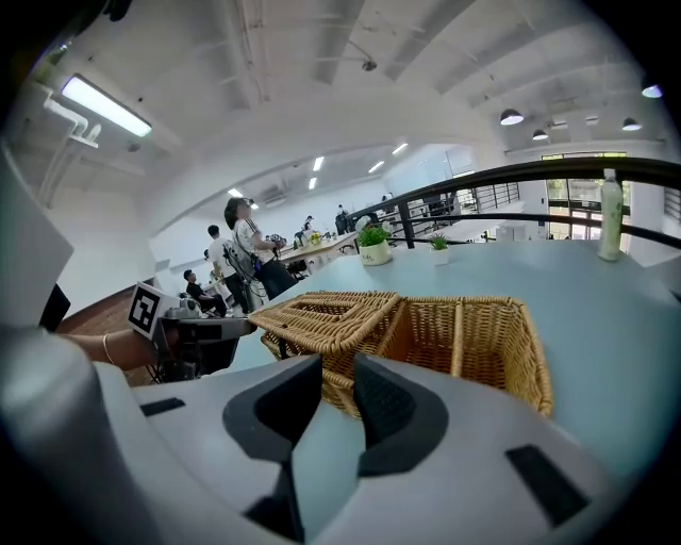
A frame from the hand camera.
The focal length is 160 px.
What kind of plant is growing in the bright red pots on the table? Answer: The pots on the table are white rather than bright red, and they hold small green plants.
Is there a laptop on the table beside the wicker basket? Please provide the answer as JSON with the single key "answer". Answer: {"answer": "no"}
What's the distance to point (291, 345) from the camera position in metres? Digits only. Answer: 0.179
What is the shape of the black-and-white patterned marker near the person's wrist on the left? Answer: Square
